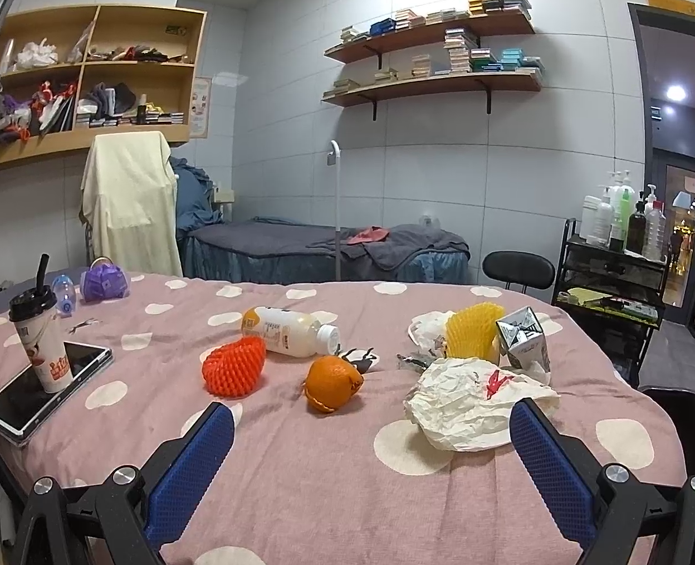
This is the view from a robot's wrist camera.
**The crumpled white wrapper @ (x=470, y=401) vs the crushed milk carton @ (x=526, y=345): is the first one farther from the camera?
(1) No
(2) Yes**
(1)

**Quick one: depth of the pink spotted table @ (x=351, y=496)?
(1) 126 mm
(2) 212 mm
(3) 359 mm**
(2)

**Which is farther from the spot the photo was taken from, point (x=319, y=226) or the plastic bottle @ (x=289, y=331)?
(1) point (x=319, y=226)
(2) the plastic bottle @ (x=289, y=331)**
(1)

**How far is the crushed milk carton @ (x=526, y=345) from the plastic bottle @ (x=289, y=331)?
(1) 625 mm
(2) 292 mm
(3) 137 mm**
(2)

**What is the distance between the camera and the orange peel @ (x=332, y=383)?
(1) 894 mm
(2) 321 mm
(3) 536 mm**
(2)

